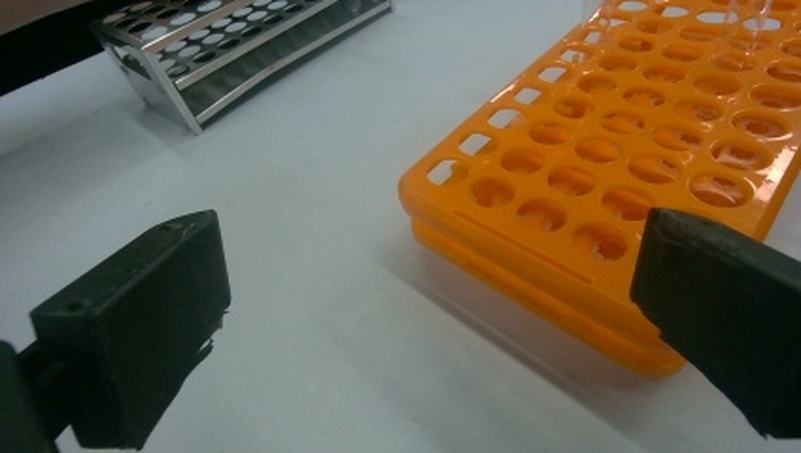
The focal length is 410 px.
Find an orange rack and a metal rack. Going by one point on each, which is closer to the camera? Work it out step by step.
Orange rack: pixel (624, 142), depth ~ 17.1 cm
Metal rack: pixel (235, 44), depth ~ 33.0 cm
Compare the depths: 17.1 < 33.0
Answer: orange rack
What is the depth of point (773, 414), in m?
0.06
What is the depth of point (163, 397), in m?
0.07
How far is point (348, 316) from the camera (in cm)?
19.5
